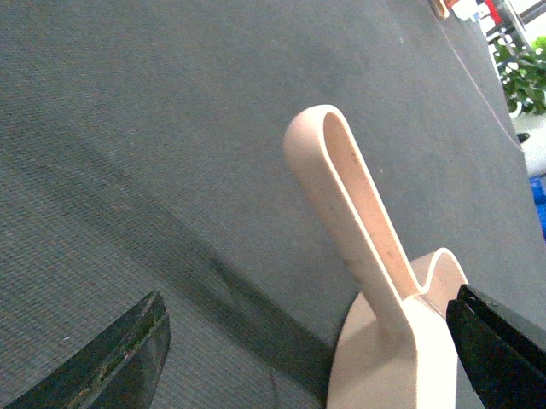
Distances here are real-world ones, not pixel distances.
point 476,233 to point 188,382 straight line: 19.6 inches
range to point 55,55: 6.7 inches
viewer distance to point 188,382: 6.2 inches
